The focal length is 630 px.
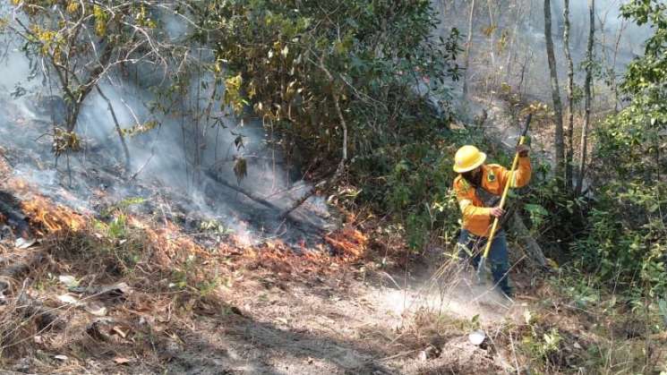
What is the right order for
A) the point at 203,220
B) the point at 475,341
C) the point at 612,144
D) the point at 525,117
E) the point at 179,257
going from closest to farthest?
the point at 475,341
the point at 179,257
the point at 203,220
the point at 612,144
the point at 525,117

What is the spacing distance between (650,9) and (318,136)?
3.63 meters

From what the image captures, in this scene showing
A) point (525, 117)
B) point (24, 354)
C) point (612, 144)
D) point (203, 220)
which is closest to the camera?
point (24, 354)

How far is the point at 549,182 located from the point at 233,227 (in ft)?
11.9

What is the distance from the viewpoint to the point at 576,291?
5.01 metres

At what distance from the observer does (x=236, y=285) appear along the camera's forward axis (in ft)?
16.2

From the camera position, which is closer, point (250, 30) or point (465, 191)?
point (465, 191)

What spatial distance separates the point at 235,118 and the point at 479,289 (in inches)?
131

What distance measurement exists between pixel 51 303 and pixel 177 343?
79cm

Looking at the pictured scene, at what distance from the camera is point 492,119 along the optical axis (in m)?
10.5

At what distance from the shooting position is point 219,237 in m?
5.71

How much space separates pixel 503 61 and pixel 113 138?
9.01 metres

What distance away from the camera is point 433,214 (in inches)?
250

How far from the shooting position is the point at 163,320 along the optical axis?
4027 millimetres

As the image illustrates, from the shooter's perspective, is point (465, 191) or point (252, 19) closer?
point (465, 191)

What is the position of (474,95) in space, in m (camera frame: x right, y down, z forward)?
(2.70, -1.77, 12.12)

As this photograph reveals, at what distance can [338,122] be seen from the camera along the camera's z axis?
673 cm

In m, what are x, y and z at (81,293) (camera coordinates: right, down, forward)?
(-1.62, 0.68, 4.06)

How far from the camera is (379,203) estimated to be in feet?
22.9

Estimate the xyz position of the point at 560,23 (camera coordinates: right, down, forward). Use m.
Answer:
(5.66, -4.08, 15.71)

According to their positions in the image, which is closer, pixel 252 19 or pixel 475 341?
pixel 475 341

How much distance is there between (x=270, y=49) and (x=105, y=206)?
7.10 ft

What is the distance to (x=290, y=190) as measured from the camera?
274 inches
